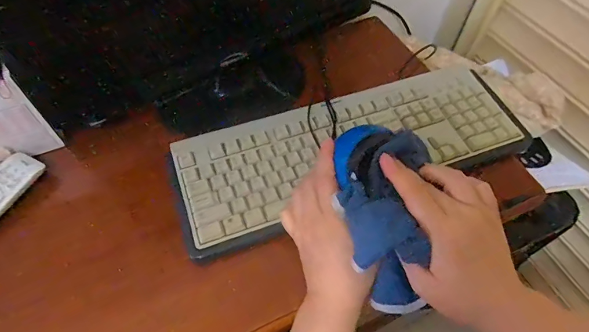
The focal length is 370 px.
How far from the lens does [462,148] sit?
477mm

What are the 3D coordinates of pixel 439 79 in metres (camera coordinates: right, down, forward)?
(0.217, -0.129, 0.550)

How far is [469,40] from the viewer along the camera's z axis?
84.3 centimetres

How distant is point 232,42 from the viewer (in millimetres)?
492

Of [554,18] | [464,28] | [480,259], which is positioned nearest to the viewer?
[480,259]

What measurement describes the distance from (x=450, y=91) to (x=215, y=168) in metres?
0.35

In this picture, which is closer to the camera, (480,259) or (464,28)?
(480,259)

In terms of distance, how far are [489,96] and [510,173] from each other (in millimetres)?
116

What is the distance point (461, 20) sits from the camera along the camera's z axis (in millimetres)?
845

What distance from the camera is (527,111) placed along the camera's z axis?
619 mm

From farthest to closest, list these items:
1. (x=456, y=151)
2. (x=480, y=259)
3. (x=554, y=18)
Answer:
1. (x=554, y=18)
2. (x=456, y=151)
3. (x=480, y=259)

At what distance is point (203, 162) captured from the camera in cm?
45.3

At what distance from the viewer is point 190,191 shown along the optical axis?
43.4 cm

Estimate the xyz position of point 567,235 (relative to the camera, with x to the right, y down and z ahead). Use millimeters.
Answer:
(574, 147, 774)

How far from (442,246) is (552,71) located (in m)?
0.59

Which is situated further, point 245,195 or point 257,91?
point 257,91

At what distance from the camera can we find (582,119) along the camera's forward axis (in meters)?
0.66

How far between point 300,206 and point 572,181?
1.639 ft

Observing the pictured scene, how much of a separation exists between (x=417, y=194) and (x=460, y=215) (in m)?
0.04

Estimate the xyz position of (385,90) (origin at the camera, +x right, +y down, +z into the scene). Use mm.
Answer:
(130, -107, 523)

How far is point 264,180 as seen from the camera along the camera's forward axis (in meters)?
0.44

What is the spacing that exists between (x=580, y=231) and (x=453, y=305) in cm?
64.2

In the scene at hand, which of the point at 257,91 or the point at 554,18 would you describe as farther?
the point at 554,18
